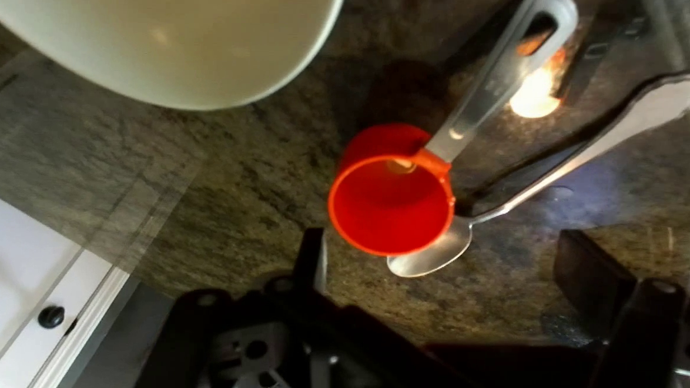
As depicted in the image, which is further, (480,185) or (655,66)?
(480,185)

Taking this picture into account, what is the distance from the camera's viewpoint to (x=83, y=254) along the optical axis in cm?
151.3

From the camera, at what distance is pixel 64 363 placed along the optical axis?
140.4cm

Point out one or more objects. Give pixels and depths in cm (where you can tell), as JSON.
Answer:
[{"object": "metal spoon", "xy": [430, 256]}, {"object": "red measuring cup", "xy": [389, 211], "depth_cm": 21.6}]

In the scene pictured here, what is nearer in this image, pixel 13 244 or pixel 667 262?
pixel 667 262

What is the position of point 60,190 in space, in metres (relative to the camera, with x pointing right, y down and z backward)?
(-0.221, -0.003, -0.341)

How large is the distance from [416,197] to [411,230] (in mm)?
16

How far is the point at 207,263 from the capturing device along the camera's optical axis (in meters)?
0.371

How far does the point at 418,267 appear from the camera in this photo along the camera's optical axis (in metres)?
0.256

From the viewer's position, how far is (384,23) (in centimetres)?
16.2

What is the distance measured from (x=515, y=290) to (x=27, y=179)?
368 millimetres

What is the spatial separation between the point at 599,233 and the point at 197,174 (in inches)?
9.05

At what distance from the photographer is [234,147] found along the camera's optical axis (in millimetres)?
242

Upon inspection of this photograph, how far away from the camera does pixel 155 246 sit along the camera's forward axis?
0.373 meters

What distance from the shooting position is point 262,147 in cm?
23.6

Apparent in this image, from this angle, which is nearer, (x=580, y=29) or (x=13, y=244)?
(x=580, y=29)

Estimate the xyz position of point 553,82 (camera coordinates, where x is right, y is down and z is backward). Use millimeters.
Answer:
(78, -42, -161)

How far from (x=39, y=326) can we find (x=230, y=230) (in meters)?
1.419
